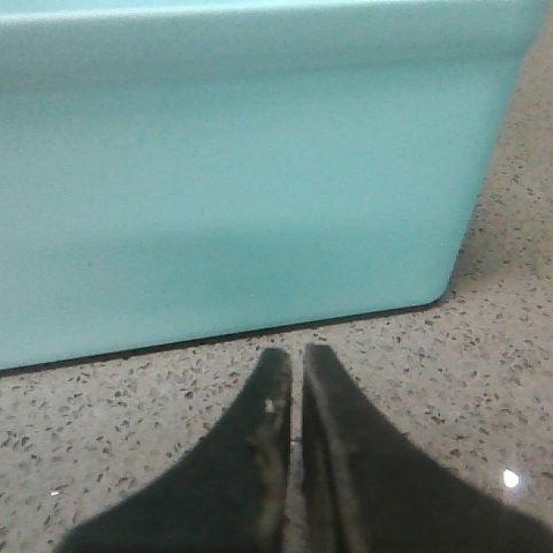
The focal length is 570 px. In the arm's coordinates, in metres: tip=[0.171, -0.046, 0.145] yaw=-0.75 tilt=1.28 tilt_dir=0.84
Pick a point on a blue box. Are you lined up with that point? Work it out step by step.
Blue box: at (203, 186)
Where the gripper would land if lowered vertically: (295, 514)
Gap right in the image ≈ -0.022 m
Gap up in the image ≈ 0.053 m
Image right, in the arm's axes = (cos(yaw), sin(yaw)) = (cos(-0.75), sin(-0.75)) = (0.732, -0.682)
Image up, in the arm's axes = (-sin(yaw), cos(yaw)) = (0.682, 0.732)
Move = gap right × image right + gap up × image up = -0.022 × (0.732, -0.682) + 0.053 × (0.682, 0.732) = (0.020, 0.054) m
New position = tip + move = (0.171, -0.046) + (0.020, 0.054) = (0.191, 0.008) m
Distance to move = √(0.020² + 0.054²) = 0.058 m
Lined up (within 0.02 m)? 0.058 ≥ 0.02, so no
